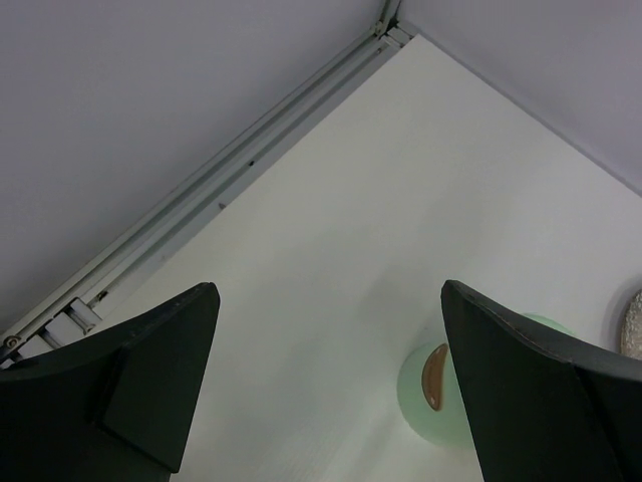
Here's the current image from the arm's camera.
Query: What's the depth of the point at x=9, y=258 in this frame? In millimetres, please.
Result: The depth is 344 mm.
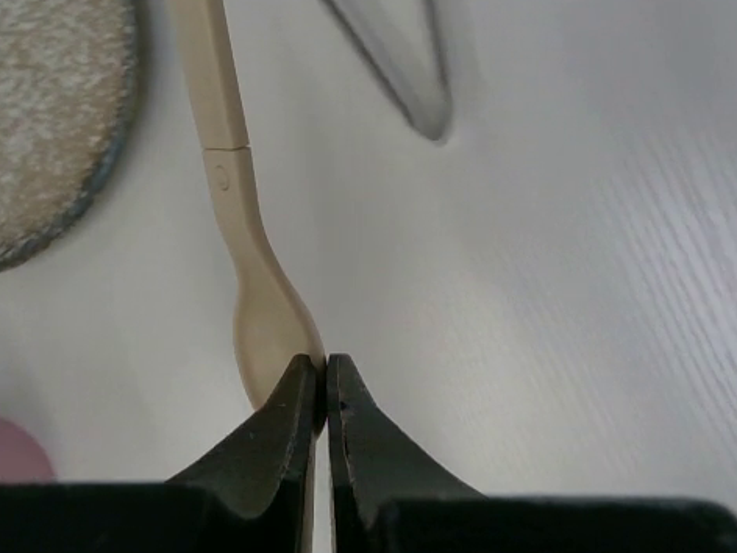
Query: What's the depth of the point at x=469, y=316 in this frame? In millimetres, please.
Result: The depth is 310 mm.
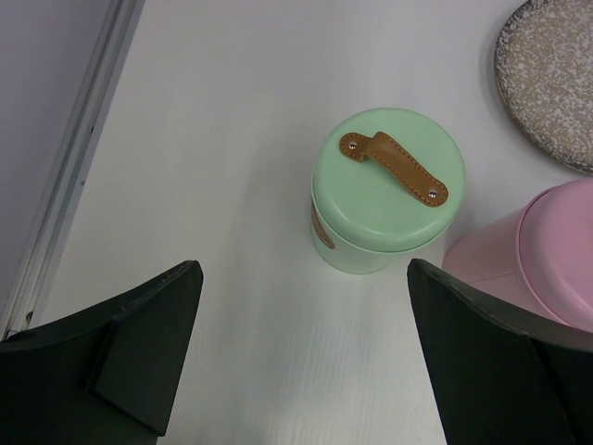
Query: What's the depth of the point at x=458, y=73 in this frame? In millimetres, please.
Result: The depth is 452 mm.
